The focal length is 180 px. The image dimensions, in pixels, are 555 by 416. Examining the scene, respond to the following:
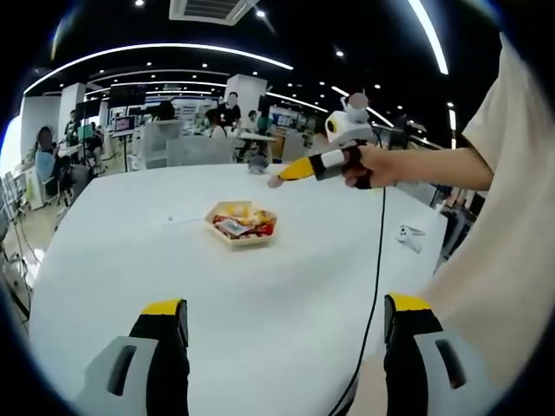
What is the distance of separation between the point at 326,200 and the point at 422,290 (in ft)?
1.906

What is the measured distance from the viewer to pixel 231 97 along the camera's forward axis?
129.33 inches

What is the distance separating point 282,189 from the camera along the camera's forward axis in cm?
87.7

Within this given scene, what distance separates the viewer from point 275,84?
4.799 m

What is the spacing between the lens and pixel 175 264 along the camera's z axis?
345mm

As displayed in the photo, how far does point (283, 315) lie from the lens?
0.982 feet

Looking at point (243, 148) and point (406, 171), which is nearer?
point (406, 171)

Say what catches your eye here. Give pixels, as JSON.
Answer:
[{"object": "white table", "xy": [113, 251]}, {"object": "black cable", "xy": [379, 259]}]

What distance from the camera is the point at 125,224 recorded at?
15.96 inches

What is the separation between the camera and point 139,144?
1323mm

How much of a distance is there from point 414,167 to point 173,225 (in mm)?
587

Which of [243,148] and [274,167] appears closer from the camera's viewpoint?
[274,167]

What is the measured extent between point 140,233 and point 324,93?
6094 millimetres

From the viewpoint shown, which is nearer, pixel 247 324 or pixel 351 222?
pixel 247 324

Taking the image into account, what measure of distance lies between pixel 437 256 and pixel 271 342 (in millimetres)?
772

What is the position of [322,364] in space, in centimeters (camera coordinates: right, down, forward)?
(6.4, 24.2, 21.8)

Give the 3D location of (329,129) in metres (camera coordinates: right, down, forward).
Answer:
(0.086, -0.156, 0.306)

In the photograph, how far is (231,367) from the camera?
0.194 metres
